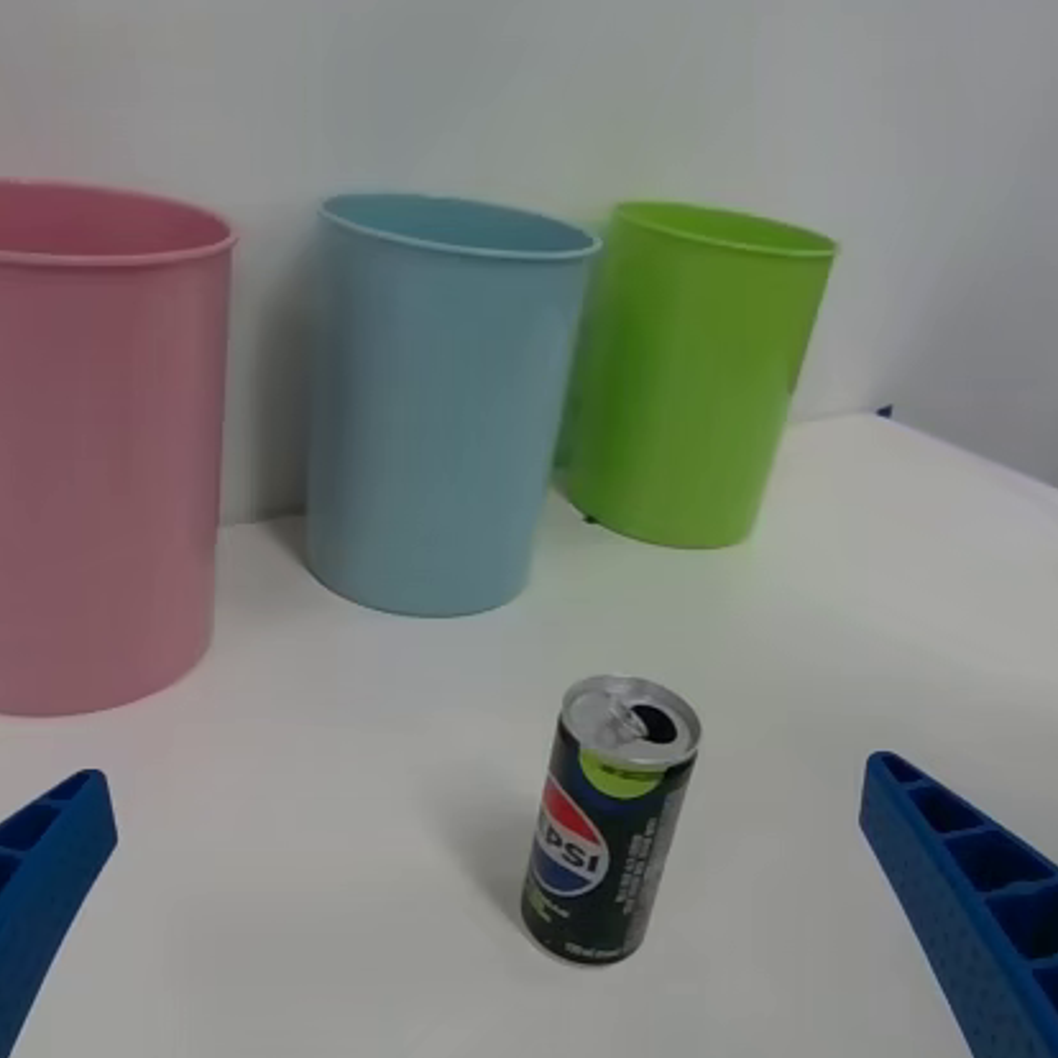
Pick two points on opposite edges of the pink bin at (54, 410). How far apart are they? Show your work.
True span ≈ 26.6 cm
Endpoints: (61, 185), (61, 711)
Span in pixels = 711 − 185 = 526 px
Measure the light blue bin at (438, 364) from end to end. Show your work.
True span ≈ 26.6 cm
Endpoints: (425, 613), (462, 201)
Span in pixels = √((462 − 425)² + (613 − 201)²) = 414 px
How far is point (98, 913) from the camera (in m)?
0.39
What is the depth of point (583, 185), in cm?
73.5
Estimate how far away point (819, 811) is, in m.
0.49
